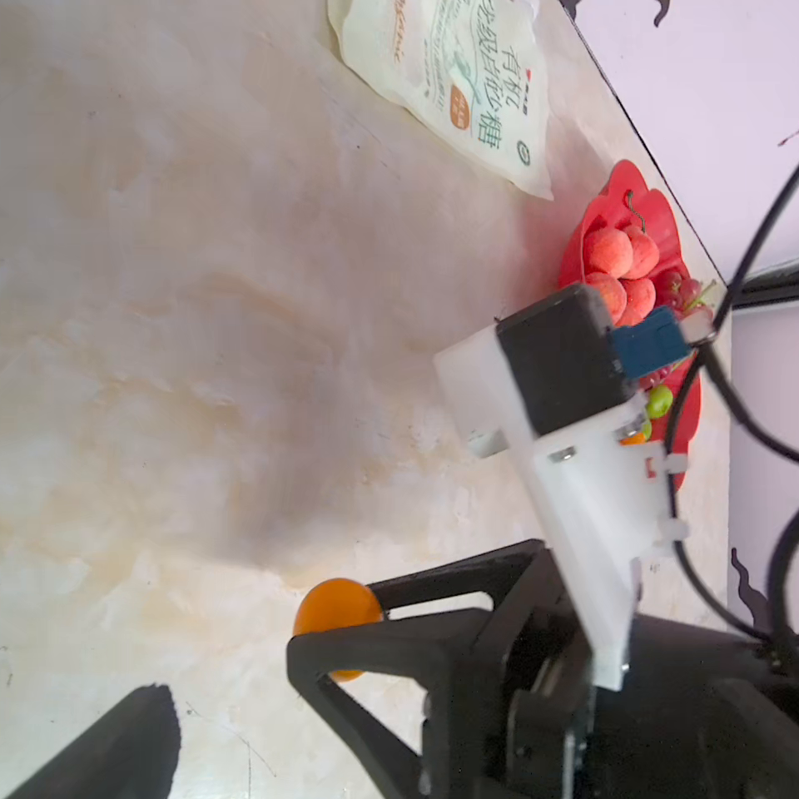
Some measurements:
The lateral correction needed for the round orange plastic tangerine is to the left.
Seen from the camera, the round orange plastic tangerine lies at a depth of 8 inches.
